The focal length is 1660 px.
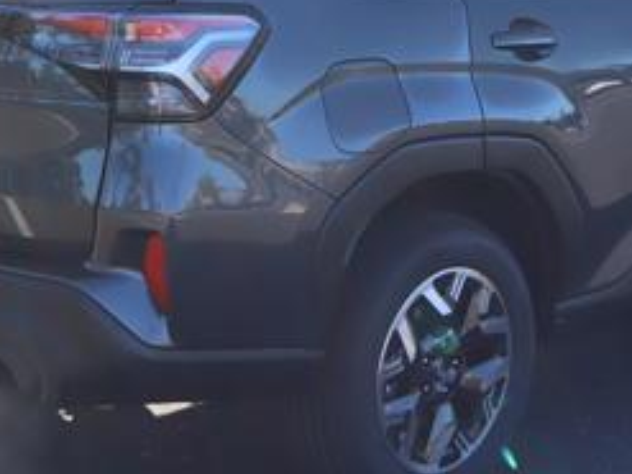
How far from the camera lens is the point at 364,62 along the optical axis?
3.77 m

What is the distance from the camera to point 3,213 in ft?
12.0

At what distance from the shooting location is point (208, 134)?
3.51 m

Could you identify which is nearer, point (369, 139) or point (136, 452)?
point (369, 139)

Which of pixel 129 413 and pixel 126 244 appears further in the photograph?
pixel 129 413

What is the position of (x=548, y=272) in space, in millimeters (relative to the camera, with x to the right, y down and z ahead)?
(624, 96, 4440)

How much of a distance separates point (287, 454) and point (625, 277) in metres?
1.05

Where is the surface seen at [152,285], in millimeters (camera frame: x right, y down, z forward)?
(-349, 103, 3550)

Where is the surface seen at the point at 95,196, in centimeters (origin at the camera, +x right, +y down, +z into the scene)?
(-46, -9, 351)

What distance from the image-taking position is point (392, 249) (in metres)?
3.98

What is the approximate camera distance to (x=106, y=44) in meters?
3.46

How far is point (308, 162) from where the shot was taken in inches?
144

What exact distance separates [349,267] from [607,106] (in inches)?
36.1

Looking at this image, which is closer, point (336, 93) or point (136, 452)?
point (336, 93)

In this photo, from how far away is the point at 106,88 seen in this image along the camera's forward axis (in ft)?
11.4

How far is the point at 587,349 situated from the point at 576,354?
84 mm

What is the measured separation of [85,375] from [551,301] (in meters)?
1.45

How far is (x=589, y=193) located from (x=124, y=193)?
4.70ft

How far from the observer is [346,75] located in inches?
147

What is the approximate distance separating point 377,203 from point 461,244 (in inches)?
14.0

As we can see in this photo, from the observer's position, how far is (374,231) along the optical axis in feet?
13.1
